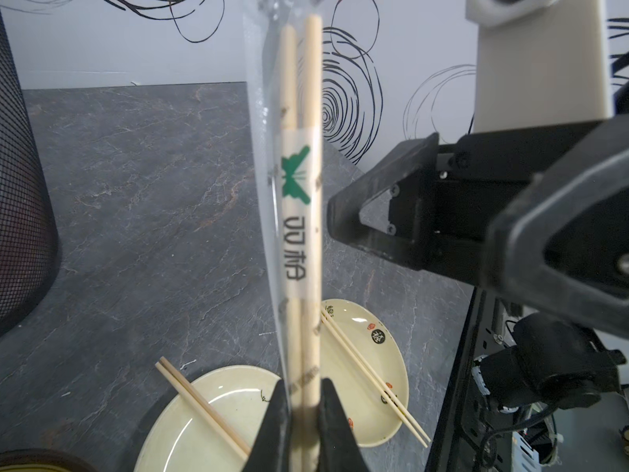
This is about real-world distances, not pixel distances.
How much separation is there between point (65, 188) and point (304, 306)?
38.3 centimetres

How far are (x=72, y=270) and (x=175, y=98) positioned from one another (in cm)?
38.5

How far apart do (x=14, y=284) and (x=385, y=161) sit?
28.4cm

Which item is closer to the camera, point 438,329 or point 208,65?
point 438,329

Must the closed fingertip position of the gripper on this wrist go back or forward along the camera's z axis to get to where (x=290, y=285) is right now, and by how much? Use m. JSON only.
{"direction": "back", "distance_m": 0.022}

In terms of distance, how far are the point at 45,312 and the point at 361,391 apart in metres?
0.325

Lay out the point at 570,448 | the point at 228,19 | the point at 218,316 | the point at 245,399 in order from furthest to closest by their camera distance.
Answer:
the point at 228,19 → the point at 570,448 → the point at 218,316 → the point at 245,399

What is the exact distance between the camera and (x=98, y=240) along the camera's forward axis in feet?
0.931

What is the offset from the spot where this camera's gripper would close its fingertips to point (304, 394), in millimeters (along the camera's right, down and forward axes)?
(1, -9, -19)

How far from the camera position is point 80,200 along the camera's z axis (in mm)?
301

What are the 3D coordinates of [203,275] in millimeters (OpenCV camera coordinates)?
(-135, 44, 312)

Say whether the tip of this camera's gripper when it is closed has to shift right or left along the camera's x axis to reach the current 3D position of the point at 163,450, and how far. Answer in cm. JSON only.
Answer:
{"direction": "left", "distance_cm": 11.4}

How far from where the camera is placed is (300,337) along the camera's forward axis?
0.074 m

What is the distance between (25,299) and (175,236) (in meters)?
0.143

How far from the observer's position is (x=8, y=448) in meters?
0.172

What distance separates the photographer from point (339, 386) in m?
0.299

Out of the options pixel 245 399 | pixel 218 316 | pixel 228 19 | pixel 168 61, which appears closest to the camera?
pixel 245 399

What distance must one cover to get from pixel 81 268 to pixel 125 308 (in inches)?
2.42

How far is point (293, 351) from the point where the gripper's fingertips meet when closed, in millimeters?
29

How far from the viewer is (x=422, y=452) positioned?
0.975 ft

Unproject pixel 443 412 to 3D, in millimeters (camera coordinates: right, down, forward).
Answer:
(164, 212, 345)

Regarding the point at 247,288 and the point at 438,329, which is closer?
the point at 247,288

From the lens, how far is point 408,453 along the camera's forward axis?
0.289 metres

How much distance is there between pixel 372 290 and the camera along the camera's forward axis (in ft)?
1.365

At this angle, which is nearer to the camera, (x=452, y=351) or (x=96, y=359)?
(x=96, y=359)

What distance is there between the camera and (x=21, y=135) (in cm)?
17.0

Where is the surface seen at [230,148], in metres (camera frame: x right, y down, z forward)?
(-0.158, -0.151, 0.483)
